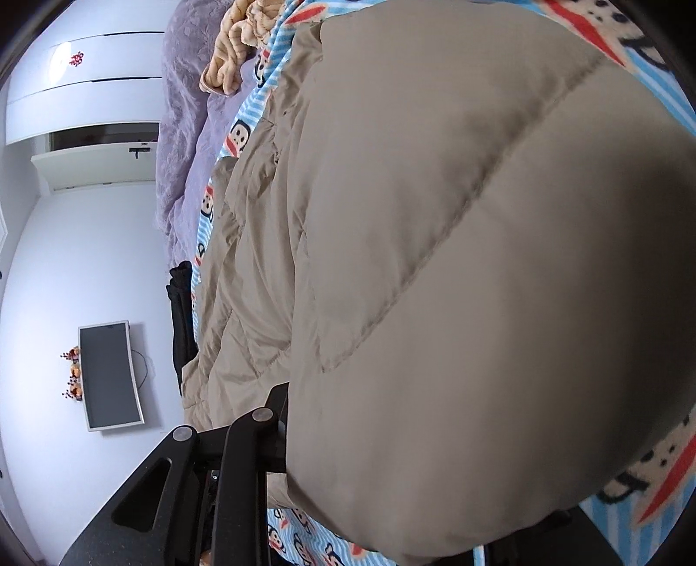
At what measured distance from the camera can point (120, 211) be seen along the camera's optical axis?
71.12 inches

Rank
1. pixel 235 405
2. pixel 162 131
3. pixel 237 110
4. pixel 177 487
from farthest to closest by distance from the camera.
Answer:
pixel 162 131 → pixel 237 110 → pixel 235 405 → pixel 177 487

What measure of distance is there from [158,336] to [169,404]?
49.9 centimetres

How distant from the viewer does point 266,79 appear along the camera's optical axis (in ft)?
0.881

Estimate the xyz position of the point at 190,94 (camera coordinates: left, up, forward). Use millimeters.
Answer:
(414, 559, 492)

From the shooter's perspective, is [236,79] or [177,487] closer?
[177,487]

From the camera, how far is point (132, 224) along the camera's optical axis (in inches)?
72.75

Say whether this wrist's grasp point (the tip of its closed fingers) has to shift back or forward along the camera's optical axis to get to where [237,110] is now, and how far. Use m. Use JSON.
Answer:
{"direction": "forward", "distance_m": 0.257}

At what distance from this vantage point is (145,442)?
1.204 m

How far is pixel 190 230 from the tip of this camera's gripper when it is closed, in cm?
72.1

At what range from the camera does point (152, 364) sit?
58.87 inches

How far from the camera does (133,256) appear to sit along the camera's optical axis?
174.8 centimetres

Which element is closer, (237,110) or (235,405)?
(235,405)

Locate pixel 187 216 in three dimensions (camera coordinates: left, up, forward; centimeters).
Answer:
(46.7, 24.8, 69.4)

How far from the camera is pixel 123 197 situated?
1.877 meters

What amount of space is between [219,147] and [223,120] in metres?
0.067

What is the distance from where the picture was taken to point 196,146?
0.678m

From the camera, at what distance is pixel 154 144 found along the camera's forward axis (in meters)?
1.597

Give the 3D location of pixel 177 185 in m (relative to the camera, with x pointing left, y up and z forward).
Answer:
(0.589, 0.404, 0.775)

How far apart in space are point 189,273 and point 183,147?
0.440 m

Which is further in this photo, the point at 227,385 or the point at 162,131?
the point at 162,131

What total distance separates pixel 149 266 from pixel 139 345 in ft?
2.265

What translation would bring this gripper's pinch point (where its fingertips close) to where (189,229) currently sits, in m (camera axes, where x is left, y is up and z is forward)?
(0.443, 0.235, 0.549)

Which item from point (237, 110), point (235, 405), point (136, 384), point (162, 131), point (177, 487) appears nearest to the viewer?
point (177, 487)

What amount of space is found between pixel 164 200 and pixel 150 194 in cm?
191.9

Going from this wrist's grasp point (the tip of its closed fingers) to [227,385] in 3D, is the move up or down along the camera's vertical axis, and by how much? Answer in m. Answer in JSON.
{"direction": "down", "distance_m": 0.035}

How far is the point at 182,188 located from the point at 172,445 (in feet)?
3.292
